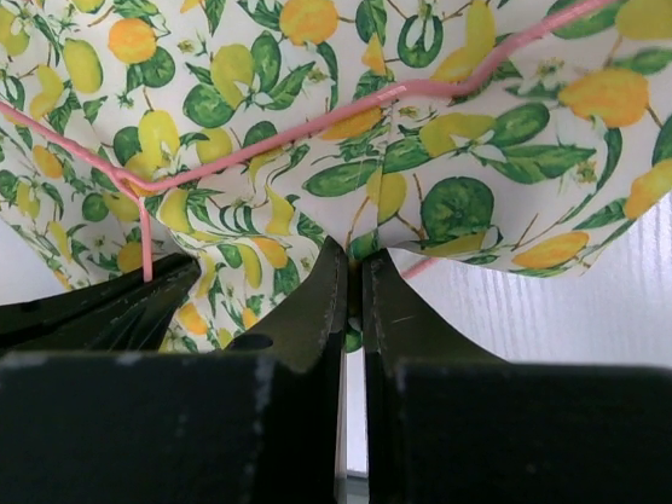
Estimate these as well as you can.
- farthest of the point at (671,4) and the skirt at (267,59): The skirt at (267,59).
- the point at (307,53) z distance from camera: 15.6 cm.
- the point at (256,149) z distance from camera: 17.5 cm.
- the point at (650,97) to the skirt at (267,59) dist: 11.8 cm.
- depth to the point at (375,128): 15.8 cm.
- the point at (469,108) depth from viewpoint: 14.7 cm.
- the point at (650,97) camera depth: 13.3 cm.
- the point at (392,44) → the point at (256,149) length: 6.0 cm.
